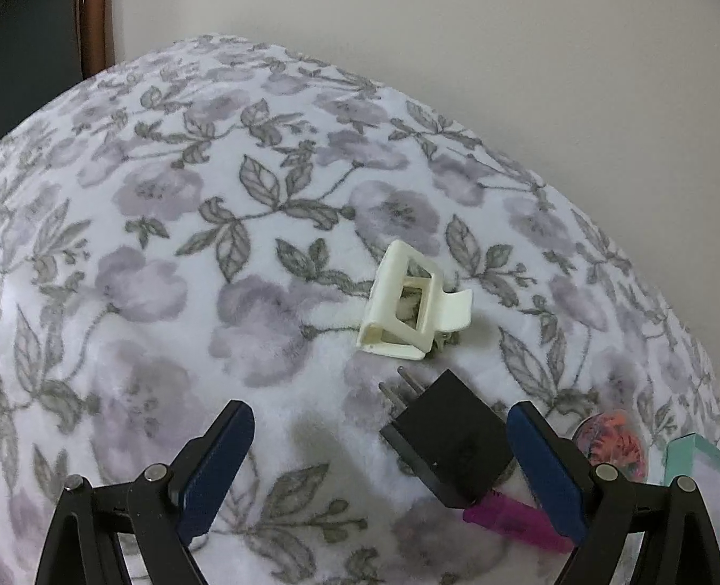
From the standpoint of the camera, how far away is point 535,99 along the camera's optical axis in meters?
0.267

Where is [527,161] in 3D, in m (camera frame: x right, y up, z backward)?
(0.187, 0.152, -0.314)

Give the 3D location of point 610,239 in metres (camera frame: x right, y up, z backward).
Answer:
(0.275, 0.065, -0.280)

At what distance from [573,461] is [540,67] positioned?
35.6 cm

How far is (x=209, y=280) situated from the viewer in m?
0.162

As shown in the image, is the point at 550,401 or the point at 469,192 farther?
the point at 469,192

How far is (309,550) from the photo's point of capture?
106mm

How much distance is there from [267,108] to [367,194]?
0.475 ft

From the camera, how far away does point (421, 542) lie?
11.5 cm

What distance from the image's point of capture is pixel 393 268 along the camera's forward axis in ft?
0.505

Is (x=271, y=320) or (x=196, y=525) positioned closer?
(x=196, y=525)

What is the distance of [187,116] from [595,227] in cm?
42.1

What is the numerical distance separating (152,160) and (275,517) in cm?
25.1

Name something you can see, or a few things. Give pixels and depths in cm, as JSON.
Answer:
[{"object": "magenta lighter", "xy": [513, 523], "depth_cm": 11.4}, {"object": "black plug adapter", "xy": [449, 438], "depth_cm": 12.0}]

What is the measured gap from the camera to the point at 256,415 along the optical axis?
0.436 ft

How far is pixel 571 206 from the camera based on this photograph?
11.29 inches

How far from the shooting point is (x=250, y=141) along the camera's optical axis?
23.0 centimetres

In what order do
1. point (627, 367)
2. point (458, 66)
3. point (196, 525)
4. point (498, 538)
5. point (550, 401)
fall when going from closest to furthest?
point (196, 525)
point (498, 538)
point (550, 401)
point (627, 367)
point (458, 66)
